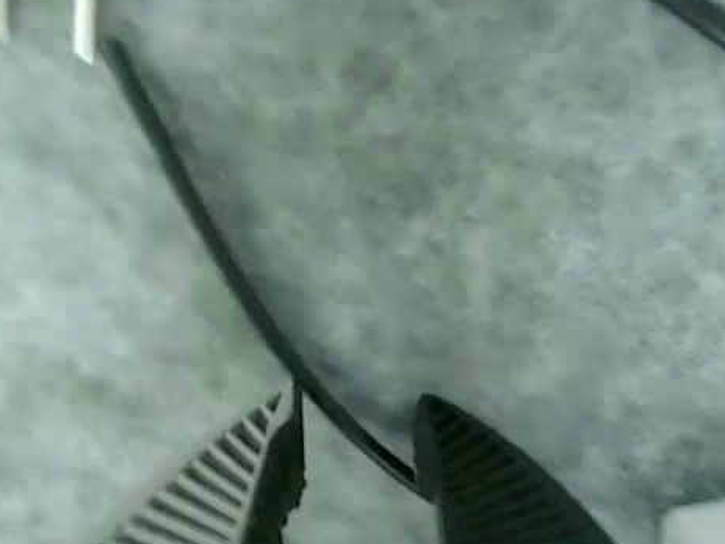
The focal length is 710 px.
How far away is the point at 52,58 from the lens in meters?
0.101

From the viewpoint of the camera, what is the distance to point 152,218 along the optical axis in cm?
10.7

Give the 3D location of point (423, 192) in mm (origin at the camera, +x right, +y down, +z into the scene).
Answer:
(9, -12, 107)

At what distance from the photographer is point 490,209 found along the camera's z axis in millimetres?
108

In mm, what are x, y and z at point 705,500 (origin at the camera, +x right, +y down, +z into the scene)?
(58, 39, 122)

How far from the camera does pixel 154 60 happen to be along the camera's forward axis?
101 millimetres

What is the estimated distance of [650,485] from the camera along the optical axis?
0.120m

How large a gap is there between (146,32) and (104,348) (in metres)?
0.048

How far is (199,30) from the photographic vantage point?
0.100 metres

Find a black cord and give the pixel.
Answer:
[215, 256]

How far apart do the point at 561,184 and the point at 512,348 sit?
2.7 cm

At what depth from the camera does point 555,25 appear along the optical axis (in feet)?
0.336

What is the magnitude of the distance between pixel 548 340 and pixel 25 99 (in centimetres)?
8.6

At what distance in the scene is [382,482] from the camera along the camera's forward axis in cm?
11.9
